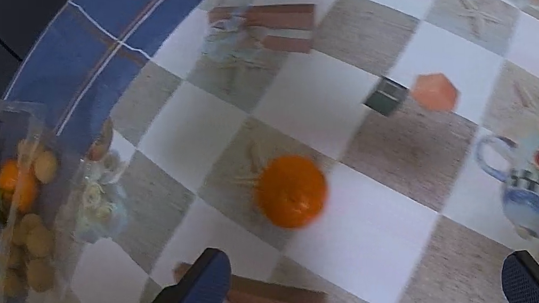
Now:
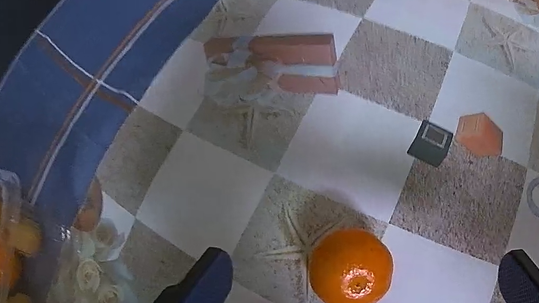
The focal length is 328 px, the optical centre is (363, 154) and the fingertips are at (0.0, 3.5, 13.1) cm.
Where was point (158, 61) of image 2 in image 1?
[170, 26]
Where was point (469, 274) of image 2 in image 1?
[406, 214]
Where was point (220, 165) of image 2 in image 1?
[208, 107]
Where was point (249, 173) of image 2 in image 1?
[229, 114]
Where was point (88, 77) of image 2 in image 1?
[112, 38]
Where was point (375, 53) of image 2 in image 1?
[349, 20]
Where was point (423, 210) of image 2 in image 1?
[369, 152]
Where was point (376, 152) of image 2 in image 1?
[335, 101]
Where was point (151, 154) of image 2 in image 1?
[155, 99]
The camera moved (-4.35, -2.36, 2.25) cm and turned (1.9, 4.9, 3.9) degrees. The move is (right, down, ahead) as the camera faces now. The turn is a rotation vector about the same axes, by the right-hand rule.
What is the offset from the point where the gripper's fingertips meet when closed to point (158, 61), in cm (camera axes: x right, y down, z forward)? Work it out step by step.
In image 1: (170, 26)
Lens distortion: too large to triangulate
Depth by eye: about 19.8 cm
Right of the camera: about -15.0 cm
Down from the camera: about -6.8 cm
From the fingertips = (right, down, depth) - fingertips = (-15.0, -6.8, 19.8) - (0.0, 3.5, 13.1) = (-15.0, -10.3, 6.7) cm
Would the fingertips close on that exact spot? no
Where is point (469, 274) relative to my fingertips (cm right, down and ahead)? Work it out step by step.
In image 1: (406, 214)
Lens distortion: too large to triangulate
Depth by eye: about 15.6 cm
Right of the camera: about 5.5 cm
Down from the camera: about 6.2 cm
From the fingertips = (right, down, depth) - fingertips = (5.5, 6.2, 15.6) - (0.0, 3.5, 13.1) = (5.5, 2.7, 2.5) cm
Would the fingertips close on that exact spot? no
